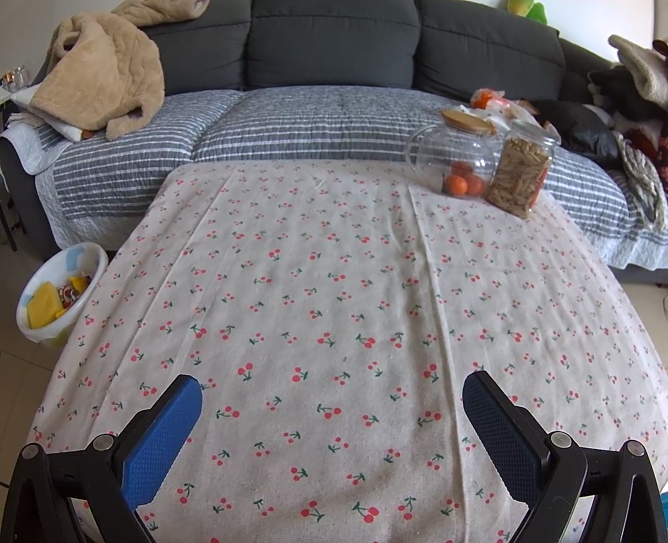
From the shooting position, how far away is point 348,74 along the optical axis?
2.705 ft

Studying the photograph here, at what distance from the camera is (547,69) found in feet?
2.504

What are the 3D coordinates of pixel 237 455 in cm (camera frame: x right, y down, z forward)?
(-7.0, 12.4, 18.7)

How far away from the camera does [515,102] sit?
2.539 ft

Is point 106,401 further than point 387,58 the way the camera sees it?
No

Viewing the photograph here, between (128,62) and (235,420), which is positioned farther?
(128,62)

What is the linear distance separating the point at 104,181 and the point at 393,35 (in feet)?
3.161

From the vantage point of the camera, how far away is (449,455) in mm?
188

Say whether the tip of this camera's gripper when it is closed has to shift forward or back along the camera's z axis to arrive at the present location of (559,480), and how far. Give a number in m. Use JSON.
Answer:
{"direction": "back", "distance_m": 0.082}

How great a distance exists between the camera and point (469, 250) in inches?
14.27

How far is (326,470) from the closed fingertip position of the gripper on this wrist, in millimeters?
109

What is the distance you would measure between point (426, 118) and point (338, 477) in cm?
65.0

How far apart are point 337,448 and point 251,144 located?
0.534 m

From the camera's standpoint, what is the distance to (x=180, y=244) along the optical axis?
1.150ft

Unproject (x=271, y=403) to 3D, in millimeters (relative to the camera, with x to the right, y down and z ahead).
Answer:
(-49, 94, 220)

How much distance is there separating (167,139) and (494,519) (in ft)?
2.499

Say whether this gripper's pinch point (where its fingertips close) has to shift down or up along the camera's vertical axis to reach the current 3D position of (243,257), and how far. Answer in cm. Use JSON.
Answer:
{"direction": "up", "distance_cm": 6.3}

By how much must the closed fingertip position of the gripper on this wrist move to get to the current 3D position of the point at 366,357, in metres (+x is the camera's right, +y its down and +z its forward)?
(0.026, 0.028, 0.126)

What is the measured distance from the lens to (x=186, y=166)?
1.681 ft

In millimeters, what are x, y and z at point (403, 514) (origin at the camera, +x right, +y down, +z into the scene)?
(45, 155, 158)

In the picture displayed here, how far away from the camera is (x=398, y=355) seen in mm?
258

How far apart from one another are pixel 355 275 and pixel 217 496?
248mm

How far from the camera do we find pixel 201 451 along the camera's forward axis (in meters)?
0.186

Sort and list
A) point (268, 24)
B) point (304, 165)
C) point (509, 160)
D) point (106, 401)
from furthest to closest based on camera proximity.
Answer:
point (268, 24) → point (304, 165) → point (509, 160) → point (106, 401)

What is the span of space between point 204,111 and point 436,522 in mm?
900

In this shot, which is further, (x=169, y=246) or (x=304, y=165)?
(x=304, y=165)

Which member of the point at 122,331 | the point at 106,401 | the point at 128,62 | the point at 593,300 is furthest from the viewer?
the point at 128,62
